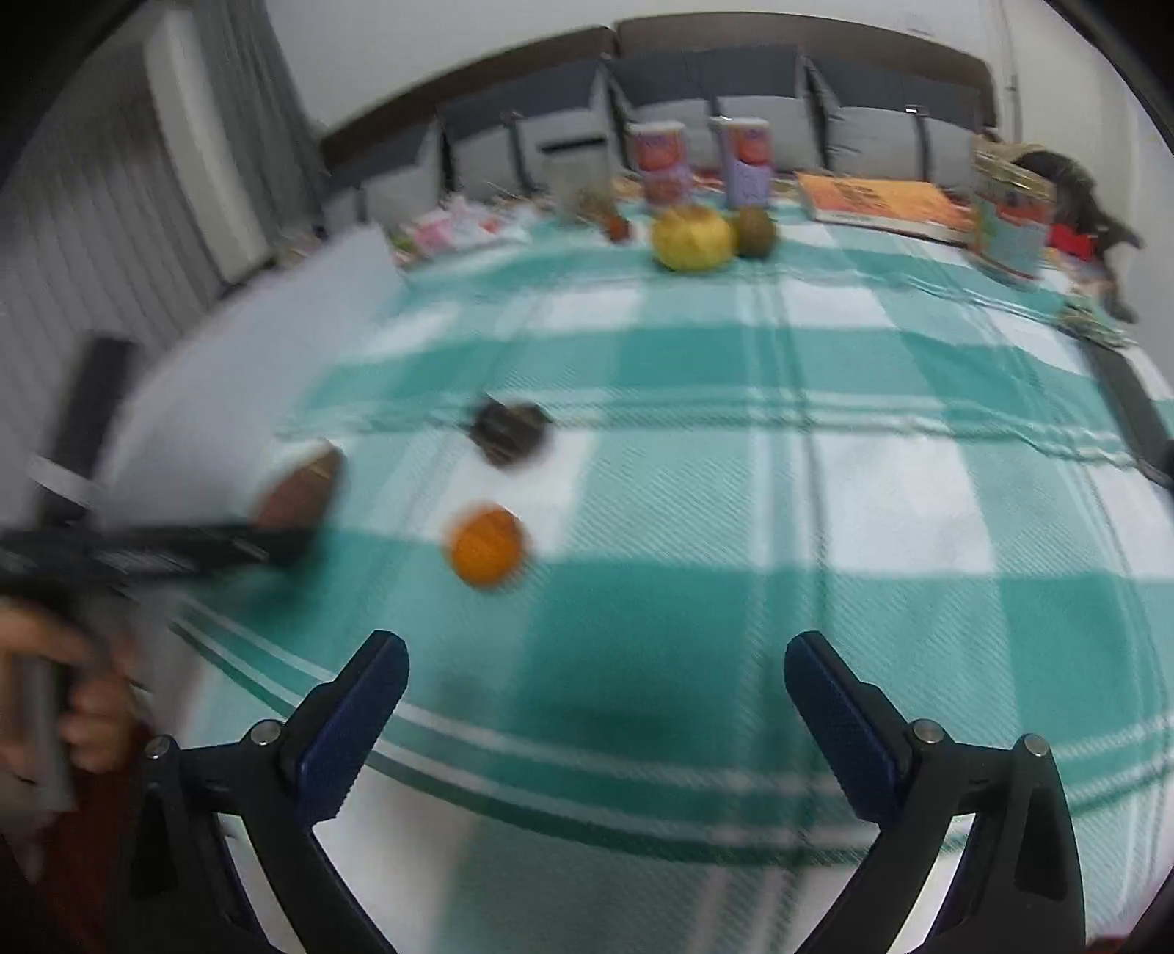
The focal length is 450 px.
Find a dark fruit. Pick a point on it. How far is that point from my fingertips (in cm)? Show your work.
Where the fingertips would meet: at (598, 628), depth ≈ 12.9 cm
Dark fruit: at (509, 432), depth ≈ 19.8 cm
Forward = object depth − fingertip depth = 19.8 − 12.9 = 6.9 cm
Right of the fingertips ≈ -3.9 cm
Down from the fingertips ≈ -6.8 cm
Distance = √(forward² + right² + down²) = √(6.9² + (-3.9)² + (-6.8)²) = 10.4 cm
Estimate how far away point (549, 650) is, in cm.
14.7
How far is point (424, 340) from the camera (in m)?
0.341
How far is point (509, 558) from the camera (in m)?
0.162
